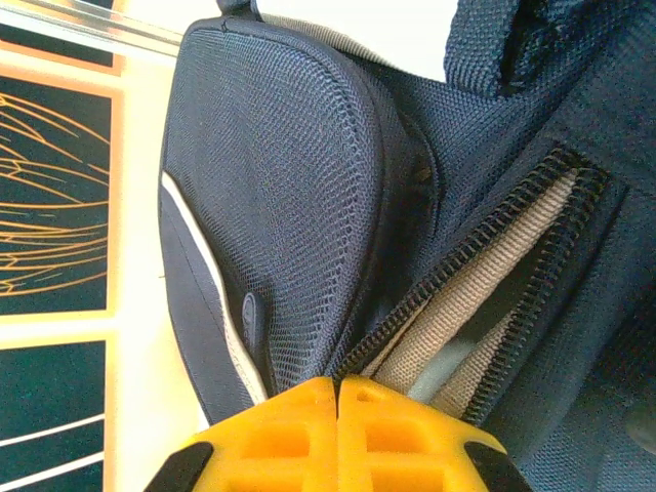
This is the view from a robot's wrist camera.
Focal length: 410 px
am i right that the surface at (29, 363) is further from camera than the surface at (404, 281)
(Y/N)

Y.

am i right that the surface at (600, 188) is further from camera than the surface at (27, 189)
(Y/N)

N.

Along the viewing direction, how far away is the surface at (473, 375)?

8.7 cm.

